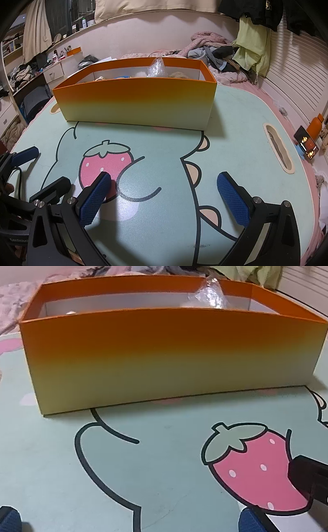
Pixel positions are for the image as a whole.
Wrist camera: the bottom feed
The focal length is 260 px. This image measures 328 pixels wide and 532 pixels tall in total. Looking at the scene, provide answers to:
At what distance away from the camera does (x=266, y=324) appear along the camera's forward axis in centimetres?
16.6

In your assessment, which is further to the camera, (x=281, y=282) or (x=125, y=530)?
(x=281, y=282)

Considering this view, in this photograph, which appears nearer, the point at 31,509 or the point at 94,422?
the point at 31,509

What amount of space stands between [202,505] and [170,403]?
8.1cm

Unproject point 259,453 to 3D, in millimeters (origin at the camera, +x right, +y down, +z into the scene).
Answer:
(60, 32, 151)

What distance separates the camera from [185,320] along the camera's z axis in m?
0.148

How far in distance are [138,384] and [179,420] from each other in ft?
0.115

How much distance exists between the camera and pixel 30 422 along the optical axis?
6.13 inches

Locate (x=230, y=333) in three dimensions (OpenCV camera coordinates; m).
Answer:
(0.044, -0.044, 0.163)

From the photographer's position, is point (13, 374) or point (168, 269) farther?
point (168, 269)

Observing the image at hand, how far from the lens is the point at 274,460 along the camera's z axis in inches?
5.81

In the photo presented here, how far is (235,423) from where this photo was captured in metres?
0.172

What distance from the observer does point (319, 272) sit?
2.519 ft

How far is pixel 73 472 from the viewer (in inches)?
5.02

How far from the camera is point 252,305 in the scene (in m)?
0.292

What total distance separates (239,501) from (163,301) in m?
0.211
